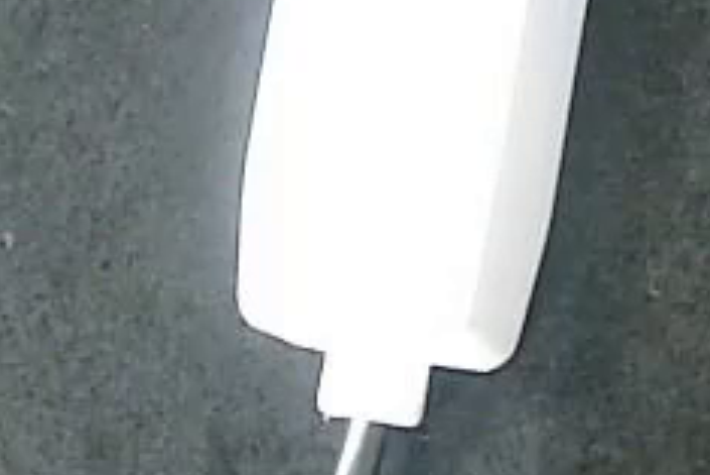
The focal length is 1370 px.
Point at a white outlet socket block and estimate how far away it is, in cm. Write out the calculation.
Location: (415, 110)
Edges: (254, 115), (561, 166)
Apparent size = √((561 − 254)² + (166 − 115)²) = 311 px
Physical size ≈ 3.4 cm
Distance from the camera = focal length × physical size / apparent size = 1370 × 3.4 / 311 = 15.0 cm
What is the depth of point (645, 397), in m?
0.148
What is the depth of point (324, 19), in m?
0.148
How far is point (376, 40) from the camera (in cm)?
14.5
